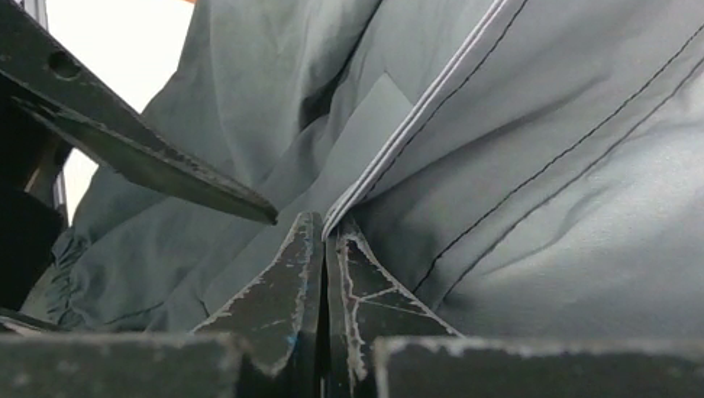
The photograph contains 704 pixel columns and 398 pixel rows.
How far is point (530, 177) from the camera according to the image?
210 millimetres

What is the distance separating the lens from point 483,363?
0.034m

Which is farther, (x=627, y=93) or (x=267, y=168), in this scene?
(x=267, y=168)

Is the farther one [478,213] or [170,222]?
[170,222]

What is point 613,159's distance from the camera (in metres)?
0.200

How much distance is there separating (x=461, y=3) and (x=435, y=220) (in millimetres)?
84

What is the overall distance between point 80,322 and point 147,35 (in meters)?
0.249

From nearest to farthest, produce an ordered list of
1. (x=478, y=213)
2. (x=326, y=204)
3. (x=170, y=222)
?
(x=478, y=213) < (x=326, y=204) < (x=170, y=222)

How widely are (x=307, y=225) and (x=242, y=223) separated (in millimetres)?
194

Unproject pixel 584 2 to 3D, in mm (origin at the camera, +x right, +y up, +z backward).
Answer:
(71, 60, -189)

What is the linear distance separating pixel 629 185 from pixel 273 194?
17.3 centimetres

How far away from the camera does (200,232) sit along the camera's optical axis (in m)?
0.365

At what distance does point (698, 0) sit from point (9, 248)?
0.230 m

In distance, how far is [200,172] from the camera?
0.633 feet

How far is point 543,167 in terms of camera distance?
0.687 feet

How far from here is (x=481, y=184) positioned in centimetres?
21.6

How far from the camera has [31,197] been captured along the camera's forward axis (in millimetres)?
200

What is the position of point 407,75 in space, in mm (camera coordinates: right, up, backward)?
(23, 51, -258)

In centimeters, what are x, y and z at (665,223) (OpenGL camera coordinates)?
(8.9, -0.7, -18.1)

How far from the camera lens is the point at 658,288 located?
0.183 meters

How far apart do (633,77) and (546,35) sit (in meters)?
0.035

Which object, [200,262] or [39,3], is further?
[39,3]

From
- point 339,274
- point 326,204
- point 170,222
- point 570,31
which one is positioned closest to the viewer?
point 339,274
